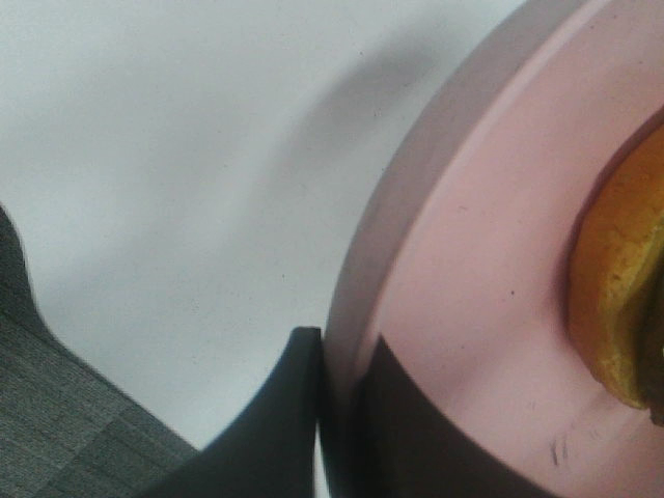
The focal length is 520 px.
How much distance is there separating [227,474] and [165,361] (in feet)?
0.585

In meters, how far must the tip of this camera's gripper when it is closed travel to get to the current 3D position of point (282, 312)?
0.136

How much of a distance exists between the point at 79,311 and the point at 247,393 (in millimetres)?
90

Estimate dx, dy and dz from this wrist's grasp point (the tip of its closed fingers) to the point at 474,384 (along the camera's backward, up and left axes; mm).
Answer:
(-6, -6, -34)

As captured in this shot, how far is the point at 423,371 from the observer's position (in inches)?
4.61

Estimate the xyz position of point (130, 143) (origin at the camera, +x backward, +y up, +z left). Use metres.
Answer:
(-0.197, 0.032, 0.077)

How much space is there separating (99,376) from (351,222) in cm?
13.2

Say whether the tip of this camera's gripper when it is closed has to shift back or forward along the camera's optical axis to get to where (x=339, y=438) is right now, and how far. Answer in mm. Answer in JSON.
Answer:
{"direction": "back", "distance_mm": 30}

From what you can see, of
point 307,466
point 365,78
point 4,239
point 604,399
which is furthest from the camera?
point 365,78

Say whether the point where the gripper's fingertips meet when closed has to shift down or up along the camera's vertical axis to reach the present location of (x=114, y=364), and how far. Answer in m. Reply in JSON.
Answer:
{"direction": "down", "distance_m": 0.026}

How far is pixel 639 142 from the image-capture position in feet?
0.410

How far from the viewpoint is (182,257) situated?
0.220 metres

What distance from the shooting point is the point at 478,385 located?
12.7 centimetres

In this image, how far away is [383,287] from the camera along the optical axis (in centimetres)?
8.0

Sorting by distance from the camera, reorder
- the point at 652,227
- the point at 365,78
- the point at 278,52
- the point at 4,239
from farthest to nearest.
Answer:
the point at 365,78
the point at 278,52
the point at 4,239
the point at 652,227

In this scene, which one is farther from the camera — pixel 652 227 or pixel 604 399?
pixel 604 399

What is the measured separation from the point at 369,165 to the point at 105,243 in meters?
0.126

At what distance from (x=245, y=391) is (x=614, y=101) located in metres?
0.206

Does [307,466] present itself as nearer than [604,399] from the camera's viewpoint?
Yes

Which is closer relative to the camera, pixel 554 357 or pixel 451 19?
pixel 554 357

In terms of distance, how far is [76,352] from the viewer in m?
0.210

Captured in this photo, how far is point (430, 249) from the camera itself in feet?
0.349

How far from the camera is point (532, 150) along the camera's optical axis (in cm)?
10.7

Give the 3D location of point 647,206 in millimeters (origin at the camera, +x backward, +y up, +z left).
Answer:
(-119, 5, -72)

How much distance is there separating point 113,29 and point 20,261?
0.091 metres

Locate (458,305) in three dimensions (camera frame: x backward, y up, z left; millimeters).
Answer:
(-116, -17, -28)

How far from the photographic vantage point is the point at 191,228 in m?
0.218
